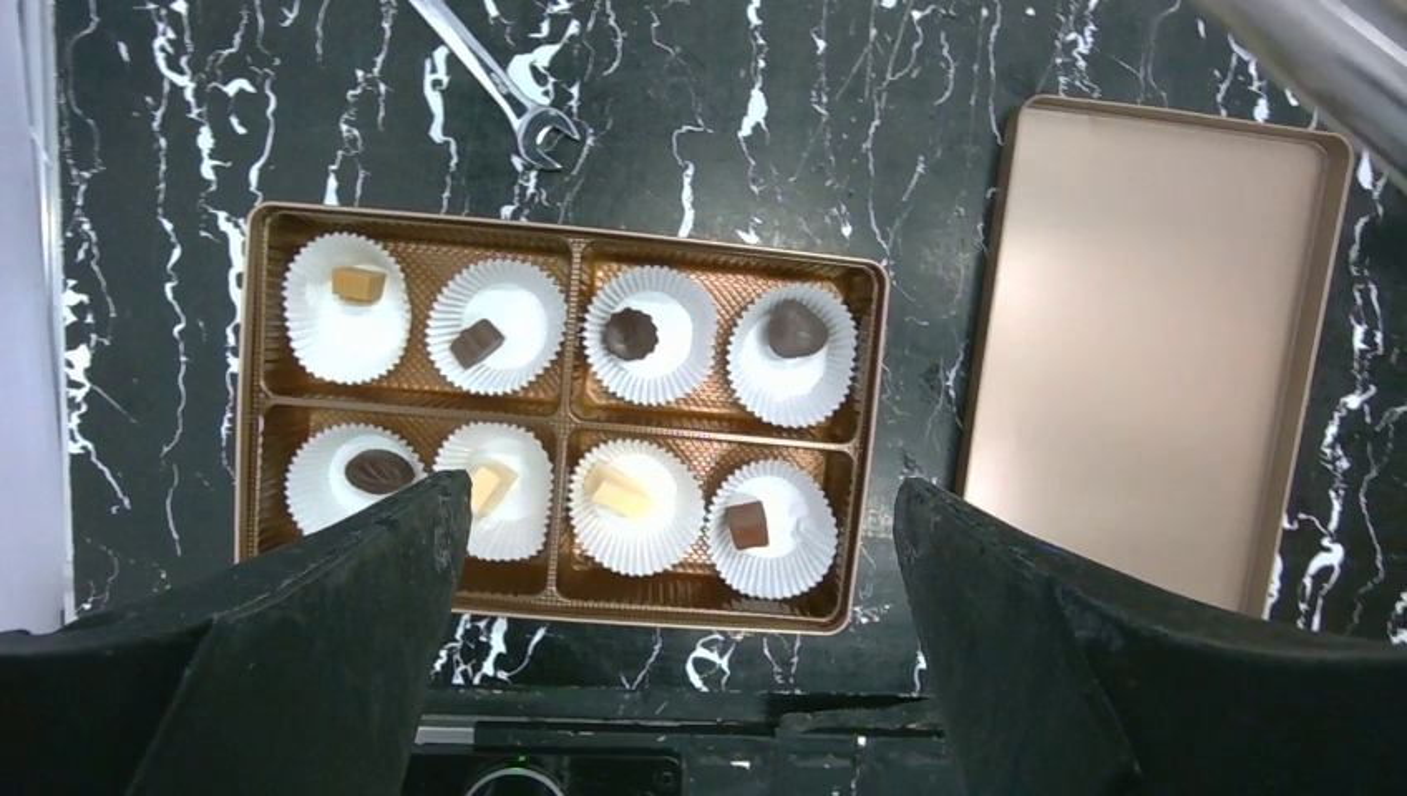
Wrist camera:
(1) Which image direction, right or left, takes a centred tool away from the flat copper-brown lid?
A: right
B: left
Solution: B
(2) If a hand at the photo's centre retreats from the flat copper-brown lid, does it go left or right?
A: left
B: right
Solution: A
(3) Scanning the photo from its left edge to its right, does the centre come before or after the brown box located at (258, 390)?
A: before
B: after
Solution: B
